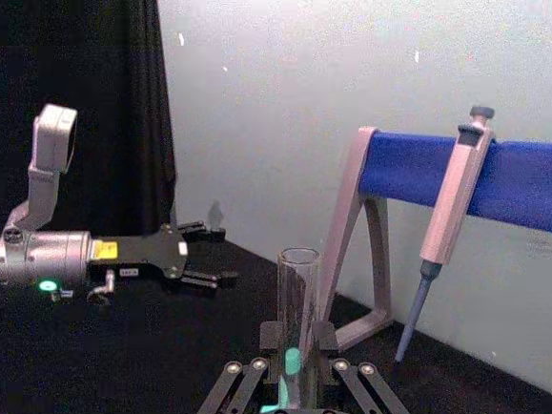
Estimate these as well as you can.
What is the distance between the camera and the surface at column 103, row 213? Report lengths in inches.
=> I'd estimate 38.2 in.
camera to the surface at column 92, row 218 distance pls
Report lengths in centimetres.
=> That's 95.6 cm.
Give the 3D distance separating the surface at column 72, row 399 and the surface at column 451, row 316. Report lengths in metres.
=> roughly 0.446 m
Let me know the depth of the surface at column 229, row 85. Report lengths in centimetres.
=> The depth is 78.2 cm.
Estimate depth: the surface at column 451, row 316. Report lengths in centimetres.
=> Approximately 47.8 cm.
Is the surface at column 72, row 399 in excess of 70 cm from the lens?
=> No.
